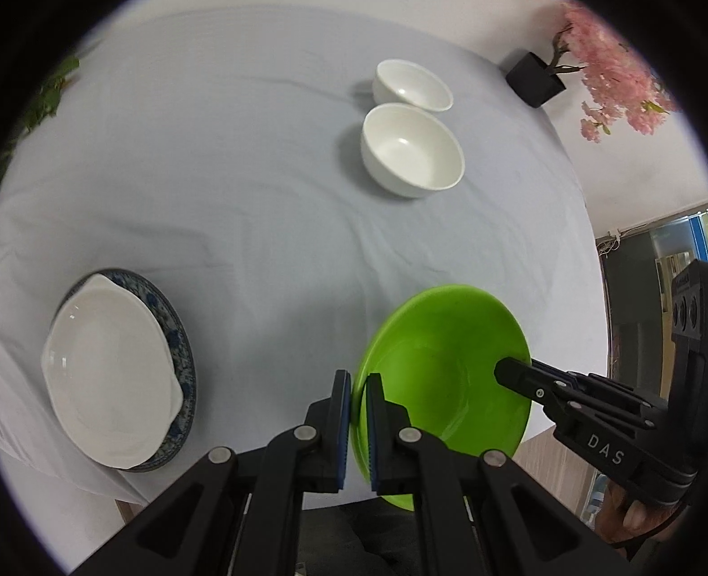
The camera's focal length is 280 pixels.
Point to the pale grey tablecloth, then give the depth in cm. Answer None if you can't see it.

221,175, 22.3cm

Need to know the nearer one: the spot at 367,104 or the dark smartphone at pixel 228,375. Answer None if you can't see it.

None

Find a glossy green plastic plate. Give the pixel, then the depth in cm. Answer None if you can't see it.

441,391, 16.5cm

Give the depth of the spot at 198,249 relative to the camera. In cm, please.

20.6cm from the camera.

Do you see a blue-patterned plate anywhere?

Yes.

